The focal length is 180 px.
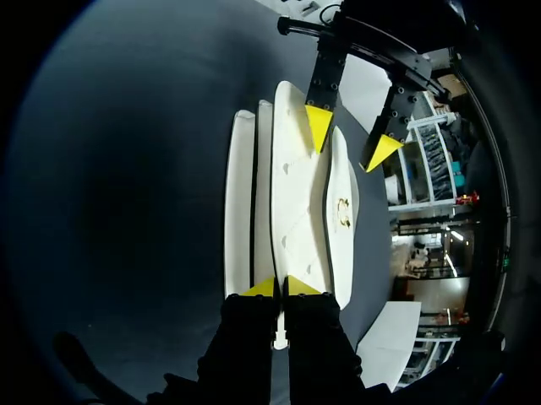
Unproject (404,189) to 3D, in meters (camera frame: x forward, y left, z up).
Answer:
(2.090, -1.770, 0.289)

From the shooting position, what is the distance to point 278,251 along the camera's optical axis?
0.111 meters

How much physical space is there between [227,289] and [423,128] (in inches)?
116.43

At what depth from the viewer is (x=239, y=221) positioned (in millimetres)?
143

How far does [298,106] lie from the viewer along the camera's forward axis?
0.464 feet

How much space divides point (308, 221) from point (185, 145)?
0.372 feet

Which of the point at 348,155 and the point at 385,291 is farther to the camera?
the point at 385,291

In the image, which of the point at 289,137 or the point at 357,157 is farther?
the point at 357,157

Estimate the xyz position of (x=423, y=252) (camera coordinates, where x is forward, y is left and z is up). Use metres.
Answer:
(2.736, -2.943, -0.886)

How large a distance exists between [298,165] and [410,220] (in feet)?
9.216

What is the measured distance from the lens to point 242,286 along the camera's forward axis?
134 mm

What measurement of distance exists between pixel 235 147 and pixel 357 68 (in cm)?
43.5

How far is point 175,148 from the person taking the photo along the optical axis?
0.372ft

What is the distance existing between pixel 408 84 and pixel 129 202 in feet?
0.731

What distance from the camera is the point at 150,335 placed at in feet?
0.258

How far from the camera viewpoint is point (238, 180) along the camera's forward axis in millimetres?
147

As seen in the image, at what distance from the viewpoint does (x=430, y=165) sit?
170.1 centimetres

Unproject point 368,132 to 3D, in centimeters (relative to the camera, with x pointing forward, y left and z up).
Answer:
(48.3, -28.1, 24.8)

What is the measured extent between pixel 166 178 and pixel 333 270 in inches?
5.91

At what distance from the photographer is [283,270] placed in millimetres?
111

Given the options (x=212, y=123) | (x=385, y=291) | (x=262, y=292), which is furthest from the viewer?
(x=385, y=291)

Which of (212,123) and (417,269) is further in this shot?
(417,269)

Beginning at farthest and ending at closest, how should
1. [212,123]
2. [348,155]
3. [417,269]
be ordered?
[417,269] → [348,155] → [212,123]
